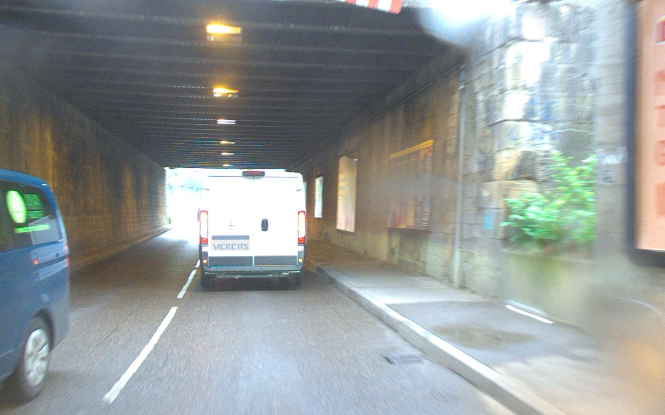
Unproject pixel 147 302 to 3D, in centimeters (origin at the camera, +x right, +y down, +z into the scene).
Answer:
(-318, 156, 1128)

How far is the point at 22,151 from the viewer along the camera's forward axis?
14.9m

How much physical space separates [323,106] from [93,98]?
6.98 meters

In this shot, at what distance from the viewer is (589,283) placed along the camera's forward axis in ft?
24.3

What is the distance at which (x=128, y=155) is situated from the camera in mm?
30320

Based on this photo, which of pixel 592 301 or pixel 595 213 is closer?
pixel 592 301

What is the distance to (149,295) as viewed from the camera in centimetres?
1195

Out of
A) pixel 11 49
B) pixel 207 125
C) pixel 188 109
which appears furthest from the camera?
pixel 207 125

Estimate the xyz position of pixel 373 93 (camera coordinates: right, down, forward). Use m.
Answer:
(1.14, -3.05, 18.06)

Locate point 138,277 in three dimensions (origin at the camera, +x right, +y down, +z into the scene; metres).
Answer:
(-4.72, 1.62, 15.98)

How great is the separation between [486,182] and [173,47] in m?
6.65

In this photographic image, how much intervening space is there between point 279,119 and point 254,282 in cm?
1236

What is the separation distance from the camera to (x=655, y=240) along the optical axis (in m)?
6.61

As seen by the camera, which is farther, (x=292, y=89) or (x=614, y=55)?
(x=292, y=89)

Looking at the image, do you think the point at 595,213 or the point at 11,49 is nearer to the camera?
the point at 595,213

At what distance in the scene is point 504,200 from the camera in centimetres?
983

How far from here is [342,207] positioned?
23805 mm

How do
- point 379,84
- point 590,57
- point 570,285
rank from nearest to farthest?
point 570,285, point 590,57, point 379,84

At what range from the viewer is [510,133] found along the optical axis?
383 inches

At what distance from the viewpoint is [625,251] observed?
22.7ft

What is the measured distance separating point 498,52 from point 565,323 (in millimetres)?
4429

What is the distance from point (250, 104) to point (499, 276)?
1253 cm

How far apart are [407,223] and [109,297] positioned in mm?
6732
